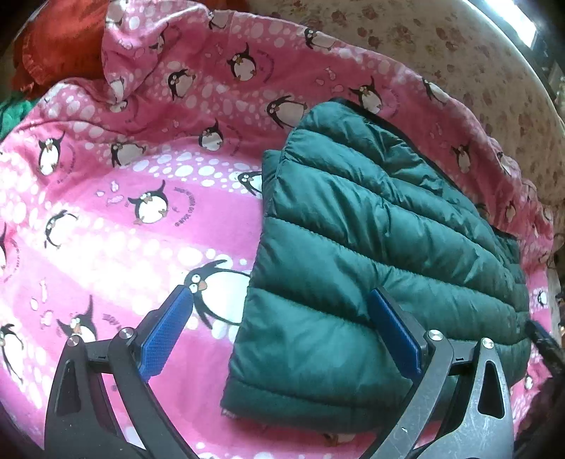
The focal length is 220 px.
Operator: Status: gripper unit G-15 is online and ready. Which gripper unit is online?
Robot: Gripper unit G-15 is online.
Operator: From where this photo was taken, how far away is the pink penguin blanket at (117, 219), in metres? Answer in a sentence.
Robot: The pink penguin blanket at (117, 219) sits 0.162 m from the camera.
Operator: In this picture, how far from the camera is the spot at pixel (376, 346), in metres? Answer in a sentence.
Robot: The camera sees the spot at pixel (376, 346) at a depth of 0.086 m.
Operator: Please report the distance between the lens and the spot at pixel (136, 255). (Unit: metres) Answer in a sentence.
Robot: The distance from the camera to the spot at pixel (136, 255) is 0.145 m.
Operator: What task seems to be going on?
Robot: The gripper seems to be folding or handling a green quilted item.
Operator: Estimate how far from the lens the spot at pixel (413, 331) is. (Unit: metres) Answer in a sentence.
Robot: The range from the camera to the spot at pixel (413, 331) is 0.068 m.
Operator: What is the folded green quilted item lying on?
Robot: It is lying on the pink penguin fabric.
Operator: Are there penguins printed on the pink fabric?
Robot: Yes, there are.
